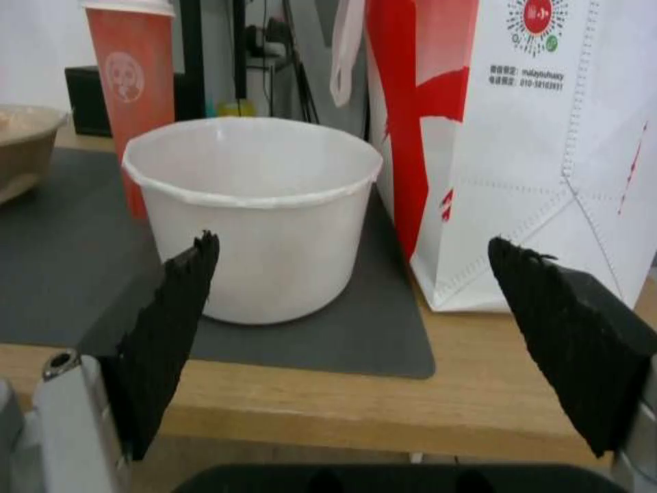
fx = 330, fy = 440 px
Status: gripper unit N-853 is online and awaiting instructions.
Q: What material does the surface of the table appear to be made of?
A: The table surface appears to be made of light-coloured wood or a wood-effect laminate.
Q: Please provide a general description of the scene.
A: A table partly covered by a dark grey mat holds food containers, a lidded drink cup and a large red and white bag. Two black gripper fingers extend into the view from the lower left and right, and some dark equipment is visible in the background.
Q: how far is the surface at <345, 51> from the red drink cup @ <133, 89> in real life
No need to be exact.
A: 222 mm
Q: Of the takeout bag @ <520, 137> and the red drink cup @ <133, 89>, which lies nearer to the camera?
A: The takeout bag
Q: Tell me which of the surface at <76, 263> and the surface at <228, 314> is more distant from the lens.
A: The surface at <76, 263>
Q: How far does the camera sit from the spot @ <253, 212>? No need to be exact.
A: 220 mm
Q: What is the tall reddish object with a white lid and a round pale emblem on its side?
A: It is a disposable drink cup.
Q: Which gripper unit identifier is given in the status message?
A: The gripper unit identifier is N-853.
